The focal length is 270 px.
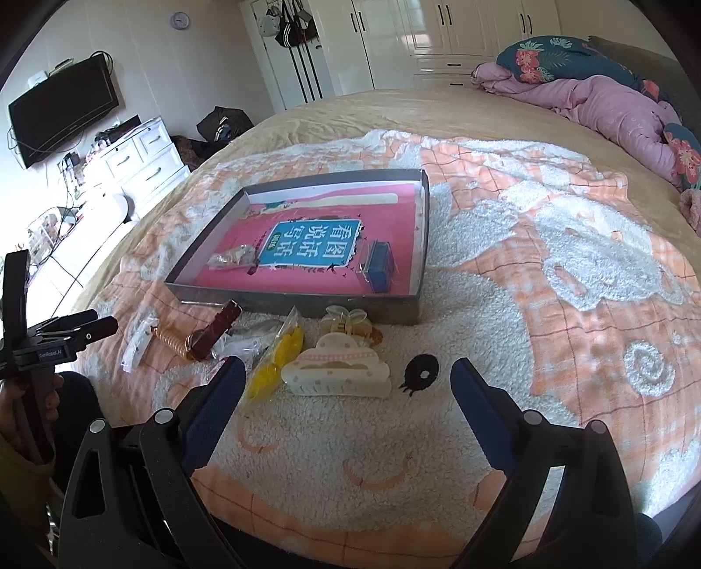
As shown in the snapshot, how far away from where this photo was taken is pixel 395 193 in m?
0.36

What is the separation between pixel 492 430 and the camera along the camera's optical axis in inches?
2.68

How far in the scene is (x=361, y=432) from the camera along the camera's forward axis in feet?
0.53

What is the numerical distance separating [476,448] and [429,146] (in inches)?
17.87

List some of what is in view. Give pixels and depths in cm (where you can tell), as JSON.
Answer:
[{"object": "small blue case", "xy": [380, 266], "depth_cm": 23.2}, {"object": "clear bag", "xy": [276, 363]}, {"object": "blue printed panel", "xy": [313, 245], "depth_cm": 31.7}]

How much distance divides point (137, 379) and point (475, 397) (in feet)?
1.10

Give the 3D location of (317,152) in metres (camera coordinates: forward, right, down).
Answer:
(0.571, -0.072, -0.319)

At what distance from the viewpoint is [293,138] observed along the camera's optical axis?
751mm

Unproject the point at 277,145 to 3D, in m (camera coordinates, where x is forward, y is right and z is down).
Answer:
(0.726, -0.215, -0.437)

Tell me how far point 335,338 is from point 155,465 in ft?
0.50

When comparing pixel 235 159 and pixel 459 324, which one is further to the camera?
pixel 235 159

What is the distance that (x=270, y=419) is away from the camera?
0.596ft

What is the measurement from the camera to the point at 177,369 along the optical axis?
23.3cm

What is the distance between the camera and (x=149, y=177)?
1167 mm

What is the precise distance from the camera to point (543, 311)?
18.4 cm

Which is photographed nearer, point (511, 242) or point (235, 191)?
point (511, 242)

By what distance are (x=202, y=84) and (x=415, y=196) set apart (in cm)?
258.6

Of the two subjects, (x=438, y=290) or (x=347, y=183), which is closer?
(x=438, y=290)
